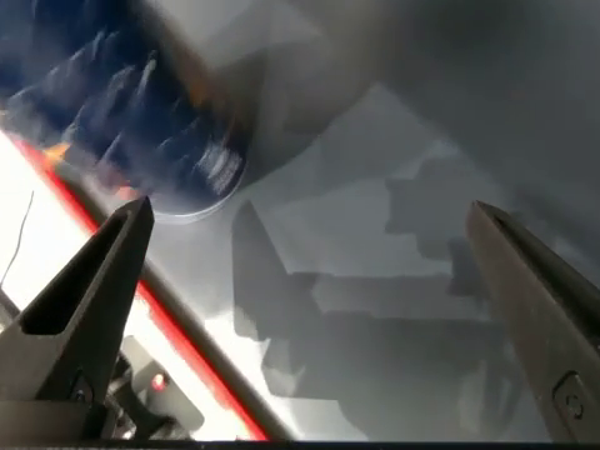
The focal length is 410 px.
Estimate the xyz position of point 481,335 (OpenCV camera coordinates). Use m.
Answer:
(0.083, 0.051, 0.190)

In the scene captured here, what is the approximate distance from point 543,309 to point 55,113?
118 millimetres

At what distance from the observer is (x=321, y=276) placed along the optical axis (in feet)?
0.656

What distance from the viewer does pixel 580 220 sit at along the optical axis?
192mm

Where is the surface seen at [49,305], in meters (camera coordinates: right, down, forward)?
(-0.050, 0.016, 0.079)

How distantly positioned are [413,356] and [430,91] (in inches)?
5.26

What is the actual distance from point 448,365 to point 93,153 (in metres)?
0.169

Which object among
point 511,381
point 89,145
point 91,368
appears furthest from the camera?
point 511,381

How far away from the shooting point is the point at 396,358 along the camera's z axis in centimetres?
18.9

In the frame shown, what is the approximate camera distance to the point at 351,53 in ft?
0.739

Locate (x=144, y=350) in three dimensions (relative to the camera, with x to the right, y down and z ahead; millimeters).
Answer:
(-83, 67, 214)

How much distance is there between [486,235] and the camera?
0.368 ft

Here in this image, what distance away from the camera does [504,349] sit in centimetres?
18.8

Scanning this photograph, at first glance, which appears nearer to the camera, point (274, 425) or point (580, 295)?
point (580, 295)

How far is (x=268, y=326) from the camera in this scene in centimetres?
19.6

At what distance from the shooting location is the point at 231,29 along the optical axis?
0.236 meters

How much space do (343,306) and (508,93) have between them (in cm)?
13.5

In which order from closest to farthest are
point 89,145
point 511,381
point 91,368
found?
point 91,368, point 89,145, point 511,381

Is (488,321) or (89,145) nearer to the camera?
(89,145)

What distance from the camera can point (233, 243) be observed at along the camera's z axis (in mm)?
207

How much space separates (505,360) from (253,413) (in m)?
0.118

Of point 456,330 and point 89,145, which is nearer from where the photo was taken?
point 89,145

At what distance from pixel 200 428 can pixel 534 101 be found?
0.235 metres
